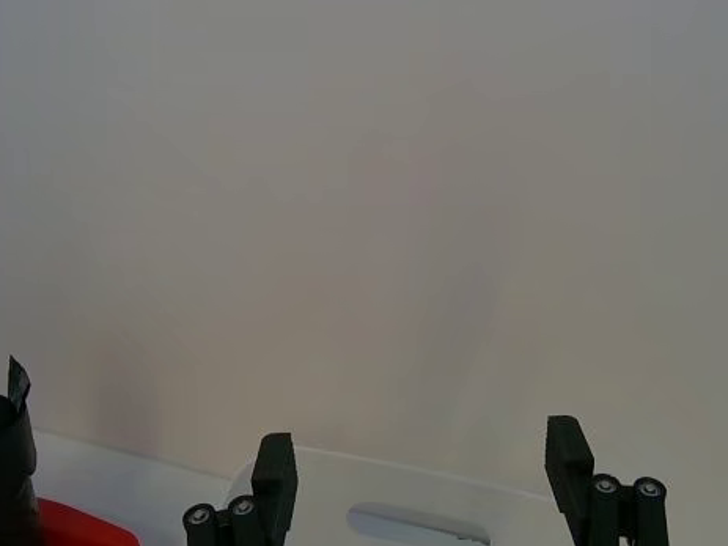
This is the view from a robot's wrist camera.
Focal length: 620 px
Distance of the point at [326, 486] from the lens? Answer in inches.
13.1 in or so.
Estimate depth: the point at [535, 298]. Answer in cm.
Looks like 30.9 cm.
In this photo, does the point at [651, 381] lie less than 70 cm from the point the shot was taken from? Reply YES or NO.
YES
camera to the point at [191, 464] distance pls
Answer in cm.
The point at [191, 464] sits about 44.7 cm away.
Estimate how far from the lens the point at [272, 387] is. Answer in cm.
I'd say 38.9 cm.
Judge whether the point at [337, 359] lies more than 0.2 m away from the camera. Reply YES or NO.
YES
